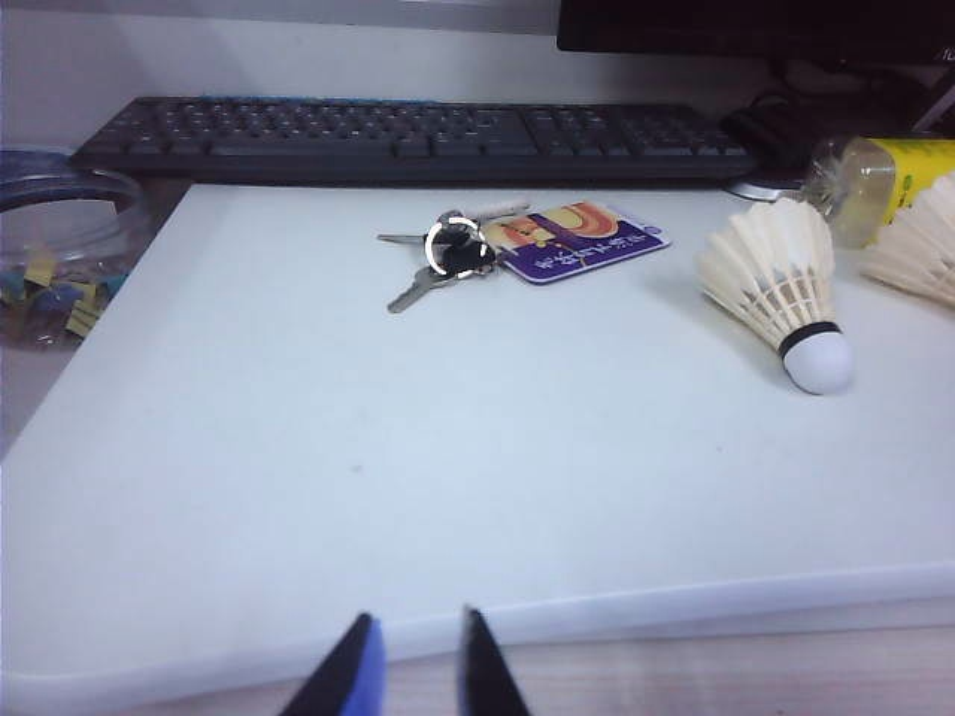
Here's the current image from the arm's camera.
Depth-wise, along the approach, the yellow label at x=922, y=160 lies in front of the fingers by 13.5 inches.
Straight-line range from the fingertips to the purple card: 12.4 inches.
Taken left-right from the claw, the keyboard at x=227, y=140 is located 6.5 inches left.
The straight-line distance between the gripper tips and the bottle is 16.2 inches.
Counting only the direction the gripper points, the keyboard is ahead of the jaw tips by 15.4 inches.
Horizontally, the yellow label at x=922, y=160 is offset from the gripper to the right.
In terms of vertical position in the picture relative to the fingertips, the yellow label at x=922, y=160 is further up.
